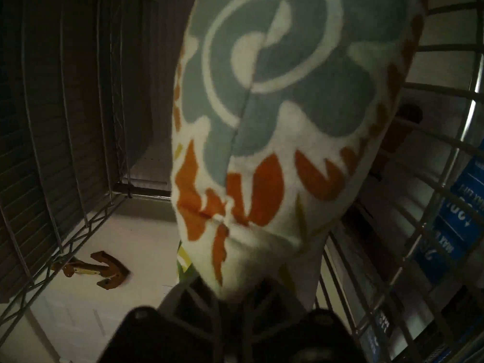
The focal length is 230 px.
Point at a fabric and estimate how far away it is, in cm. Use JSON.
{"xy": [295, 61], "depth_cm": 5.6}
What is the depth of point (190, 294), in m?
0.088
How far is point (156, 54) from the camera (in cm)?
52.1
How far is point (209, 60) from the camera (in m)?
0.064
